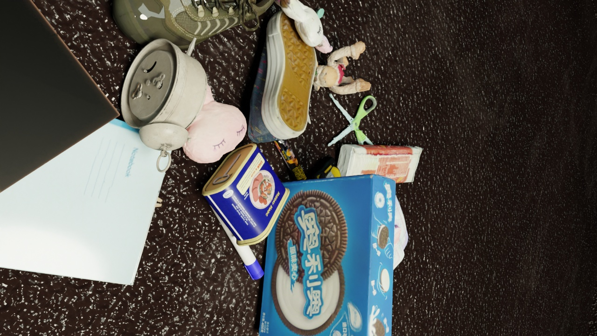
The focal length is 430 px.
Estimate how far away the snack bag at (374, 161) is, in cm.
83.3
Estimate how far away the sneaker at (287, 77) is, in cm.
63.7
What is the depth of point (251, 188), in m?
0.566
